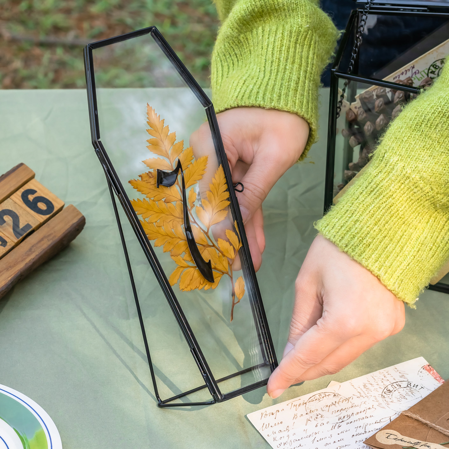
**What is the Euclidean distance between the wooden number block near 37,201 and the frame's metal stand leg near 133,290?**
roughly 12.7 cm

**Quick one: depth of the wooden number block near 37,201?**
Close to 58.4 cm.

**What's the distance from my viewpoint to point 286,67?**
It's about 57.1 cm away.

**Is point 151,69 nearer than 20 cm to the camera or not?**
no

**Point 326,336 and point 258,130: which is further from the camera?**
It's point 258,130.

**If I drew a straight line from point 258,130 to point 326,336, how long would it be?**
18.9 cm or so.

